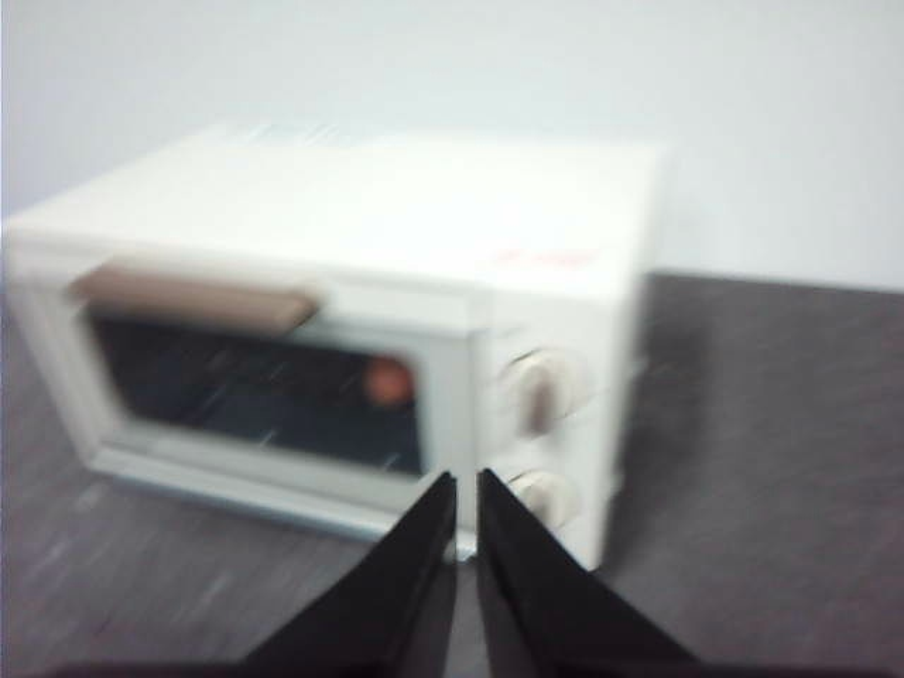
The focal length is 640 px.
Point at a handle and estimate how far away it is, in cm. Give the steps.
Position in the image: (143, 293)
Endpoints: (190, 321), (196, 280)
Apparent size = √((196 - 190)² + (321 - 280)²) = 41 px
Physical size ≈ 2.1 cm
Depth = focal length · physical size / apparent size = 640 · 2.1 / 41 = 32.8 cm
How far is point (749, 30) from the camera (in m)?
0.57
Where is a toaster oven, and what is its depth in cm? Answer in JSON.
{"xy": [280, 321], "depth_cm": 29.6}
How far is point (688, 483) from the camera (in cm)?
44.7
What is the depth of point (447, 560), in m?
0.10
